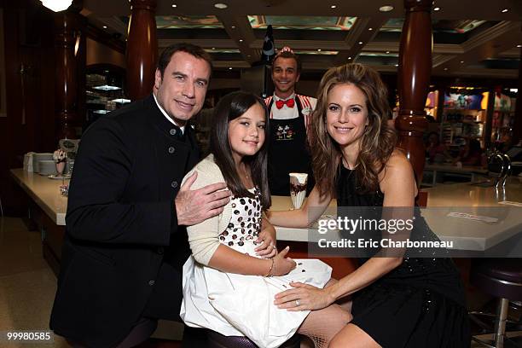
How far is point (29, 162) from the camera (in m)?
3.992
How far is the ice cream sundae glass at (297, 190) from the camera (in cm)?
208.8
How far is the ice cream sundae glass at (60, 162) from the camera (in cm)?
354.1
